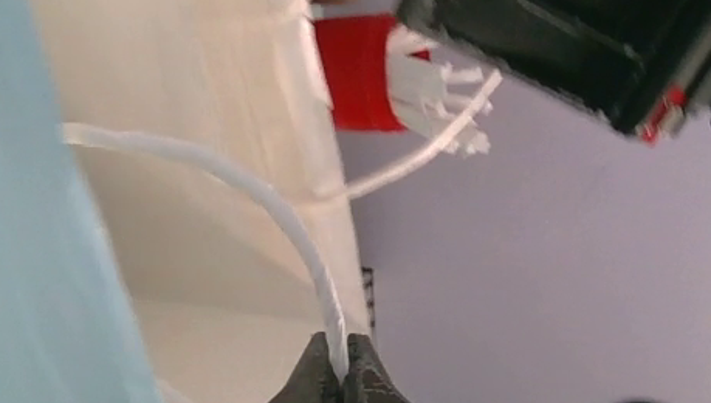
**Question:** What's the camera's distance to the surface at column 573, row 174 (metres)?
**Answer:** 0.743 metres

**Question:** Is the surface at column 499, row 39 more than 0.1 metres from where the picture was taken? Yes or no?
**Answer:** Yes

**Question:** I'd like the distance from the camera to the surface at column 625, row 309. [metres]
**Answer:** 0.748 metres

